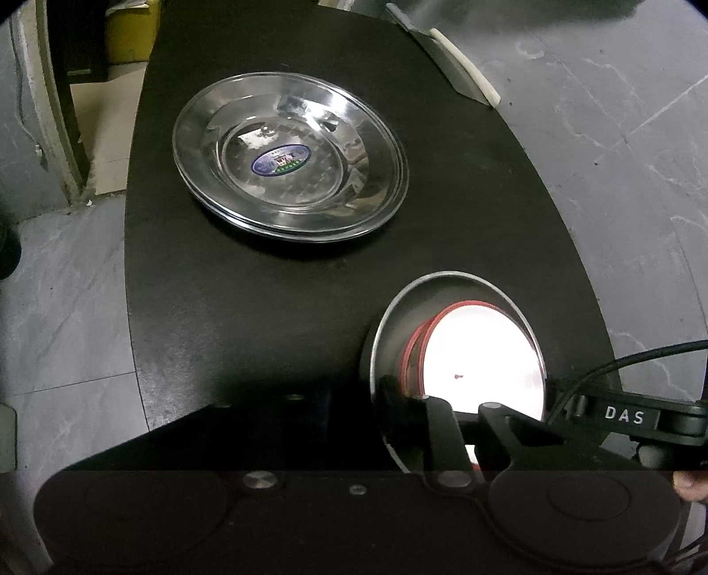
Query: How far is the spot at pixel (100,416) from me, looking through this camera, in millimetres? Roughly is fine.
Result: 645
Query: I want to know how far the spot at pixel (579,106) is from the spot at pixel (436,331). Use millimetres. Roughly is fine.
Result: 410
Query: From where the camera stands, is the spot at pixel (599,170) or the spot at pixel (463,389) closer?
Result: spot at pixel (463,389)
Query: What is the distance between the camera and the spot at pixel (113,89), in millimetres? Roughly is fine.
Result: 928
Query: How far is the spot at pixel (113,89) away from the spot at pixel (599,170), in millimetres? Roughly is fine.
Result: 1724
